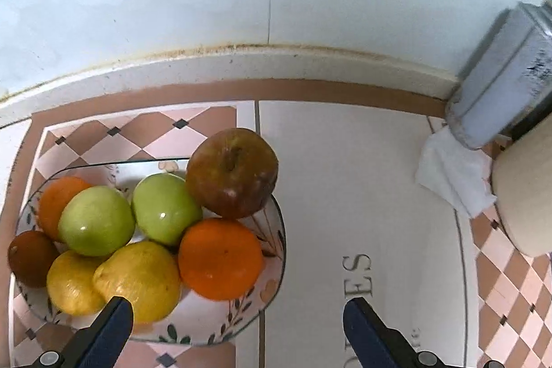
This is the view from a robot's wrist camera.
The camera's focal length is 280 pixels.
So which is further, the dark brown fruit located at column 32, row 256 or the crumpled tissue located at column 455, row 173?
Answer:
crumpled tissue
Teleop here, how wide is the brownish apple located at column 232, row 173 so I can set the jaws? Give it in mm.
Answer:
60
